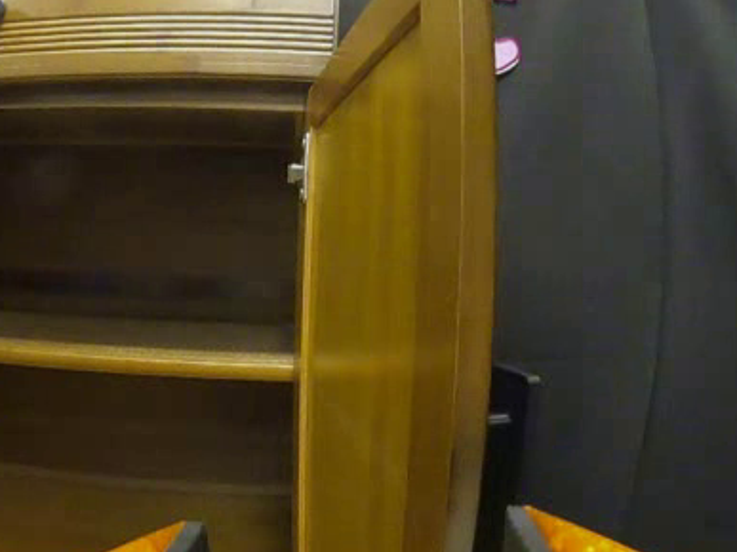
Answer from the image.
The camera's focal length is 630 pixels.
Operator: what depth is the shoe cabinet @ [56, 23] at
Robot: About 39.6 cm
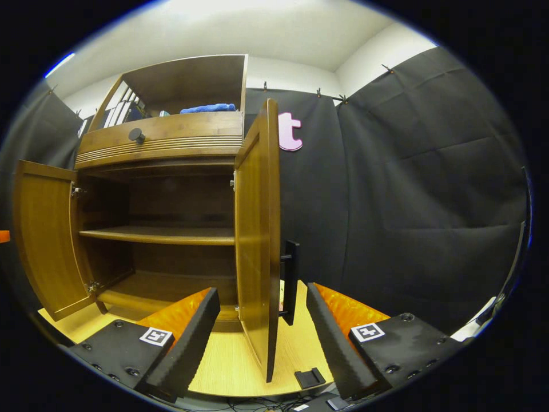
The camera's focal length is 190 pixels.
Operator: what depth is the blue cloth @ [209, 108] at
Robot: About 45.8 cm
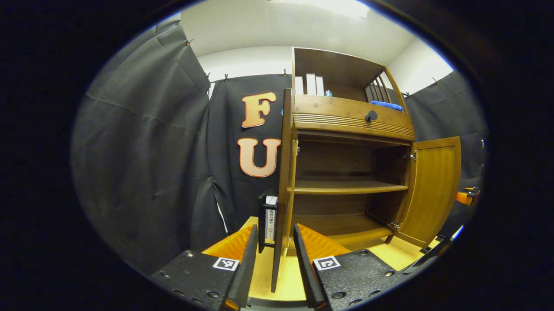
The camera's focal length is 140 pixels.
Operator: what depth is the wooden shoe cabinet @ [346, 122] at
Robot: About 43.6 cm
